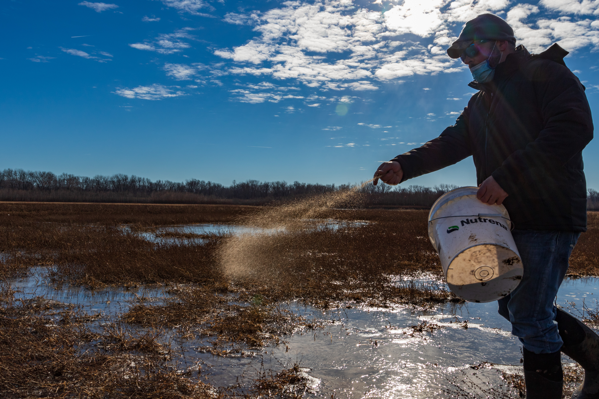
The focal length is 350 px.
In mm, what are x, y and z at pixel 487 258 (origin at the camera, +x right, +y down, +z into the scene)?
(1127, 353, 2092)

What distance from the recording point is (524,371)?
208cm

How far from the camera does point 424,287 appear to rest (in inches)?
276

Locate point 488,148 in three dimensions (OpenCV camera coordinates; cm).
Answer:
(124, -33, 229)

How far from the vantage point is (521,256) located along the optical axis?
2086 millimetres

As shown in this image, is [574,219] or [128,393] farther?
[128,393]

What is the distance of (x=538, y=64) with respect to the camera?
2012 millimetres

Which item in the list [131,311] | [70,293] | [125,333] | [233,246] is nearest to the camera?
[125,333]

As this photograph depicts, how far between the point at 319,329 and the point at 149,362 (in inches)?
83.6

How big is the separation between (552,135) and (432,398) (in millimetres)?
2172

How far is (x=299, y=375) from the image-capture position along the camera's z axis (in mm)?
3217

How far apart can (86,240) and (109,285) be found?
299 inches

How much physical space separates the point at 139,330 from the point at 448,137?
13.6 ft

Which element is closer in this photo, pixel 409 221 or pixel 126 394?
pixel 126 394

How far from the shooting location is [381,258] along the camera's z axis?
10.3 m

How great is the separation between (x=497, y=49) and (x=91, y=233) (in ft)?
57.7

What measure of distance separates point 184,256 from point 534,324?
29.4 ft

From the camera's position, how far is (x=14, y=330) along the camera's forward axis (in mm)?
4016

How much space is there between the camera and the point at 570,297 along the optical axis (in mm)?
6637

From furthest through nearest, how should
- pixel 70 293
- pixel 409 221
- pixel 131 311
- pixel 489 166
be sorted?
pixel 409 221 → pixel 70 293 → pixel 131 311 → pixel 489 166

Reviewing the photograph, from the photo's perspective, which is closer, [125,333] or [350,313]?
[125,333]

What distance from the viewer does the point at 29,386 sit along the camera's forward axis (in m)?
2.80

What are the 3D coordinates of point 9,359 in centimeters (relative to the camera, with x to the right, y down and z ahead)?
(-265, 147, 319)
